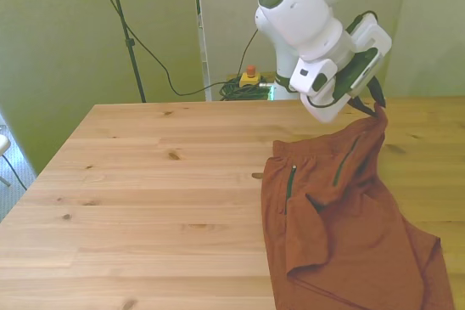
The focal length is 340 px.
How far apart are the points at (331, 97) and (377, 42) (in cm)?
12.7
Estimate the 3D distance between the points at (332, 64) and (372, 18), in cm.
12.9
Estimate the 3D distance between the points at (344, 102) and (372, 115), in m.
0.089
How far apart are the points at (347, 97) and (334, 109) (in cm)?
3.2
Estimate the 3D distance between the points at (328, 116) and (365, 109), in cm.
9.2
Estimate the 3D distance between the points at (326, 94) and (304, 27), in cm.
13.3
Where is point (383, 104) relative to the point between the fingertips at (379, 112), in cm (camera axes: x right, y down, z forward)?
0.1, -1.4, -1.9
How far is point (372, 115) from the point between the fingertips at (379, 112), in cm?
3.2
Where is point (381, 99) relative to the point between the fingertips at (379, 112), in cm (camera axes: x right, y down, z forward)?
-0.8, -2.4, -2.7
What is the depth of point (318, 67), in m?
0.562
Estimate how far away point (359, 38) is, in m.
0.591
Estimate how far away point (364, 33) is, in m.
0.589
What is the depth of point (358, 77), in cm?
61.1
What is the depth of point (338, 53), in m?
0.543
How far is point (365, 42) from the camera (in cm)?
58.8
